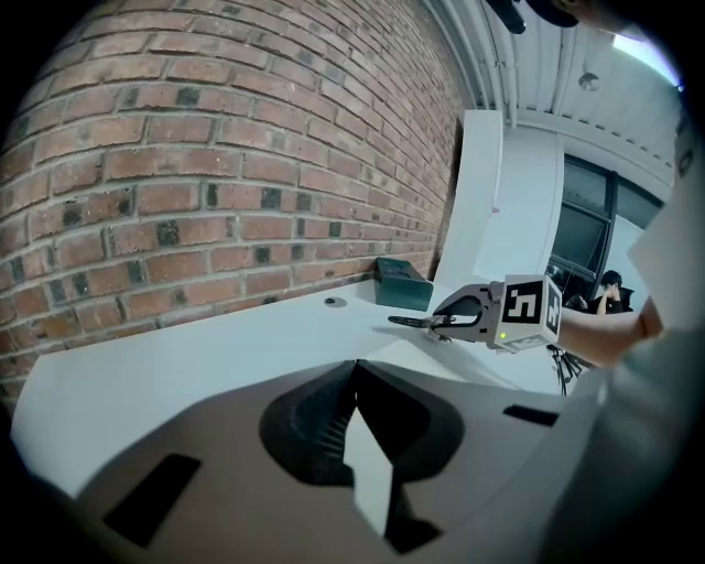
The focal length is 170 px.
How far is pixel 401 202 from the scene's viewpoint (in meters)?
0.643

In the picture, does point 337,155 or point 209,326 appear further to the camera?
point 337,155

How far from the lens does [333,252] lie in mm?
475

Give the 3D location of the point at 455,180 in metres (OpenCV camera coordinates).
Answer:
(0.803, -0.814, 1.086)

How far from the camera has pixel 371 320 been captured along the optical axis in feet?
1.193

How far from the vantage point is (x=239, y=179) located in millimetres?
240

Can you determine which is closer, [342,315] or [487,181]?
[342,315]

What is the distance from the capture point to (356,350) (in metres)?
0.269

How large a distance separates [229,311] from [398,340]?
35.9cm

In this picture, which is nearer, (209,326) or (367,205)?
(209,326)

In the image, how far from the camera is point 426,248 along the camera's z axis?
103.9 cm

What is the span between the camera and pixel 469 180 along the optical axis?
899 millimetres

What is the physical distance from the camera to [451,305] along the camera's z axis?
0.894 feet

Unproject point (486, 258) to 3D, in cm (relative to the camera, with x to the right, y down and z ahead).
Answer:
(121.4, -21.8, 129.4)

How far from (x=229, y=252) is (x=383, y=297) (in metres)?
0.365

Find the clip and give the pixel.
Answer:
(414, 322)

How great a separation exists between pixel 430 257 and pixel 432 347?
0.993 meters

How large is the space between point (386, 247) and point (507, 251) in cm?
134.7
